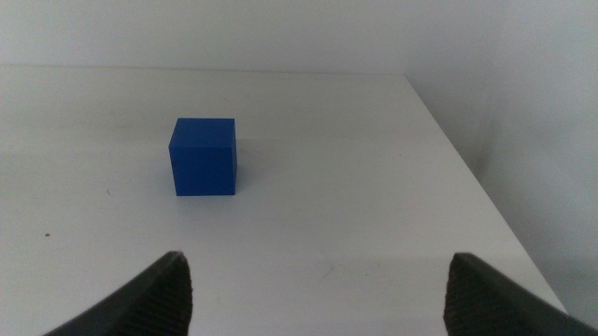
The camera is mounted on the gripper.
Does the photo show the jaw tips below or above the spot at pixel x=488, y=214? The jaw tips appear below the spot at pixel x=488, y=214 in the photo.
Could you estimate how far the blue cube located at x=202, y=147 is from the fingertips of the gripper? That's about 25.5 cm.
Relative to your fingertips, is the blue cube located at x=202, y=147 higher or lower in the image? The blue cube located at x=202, y=147 is higher in the image.
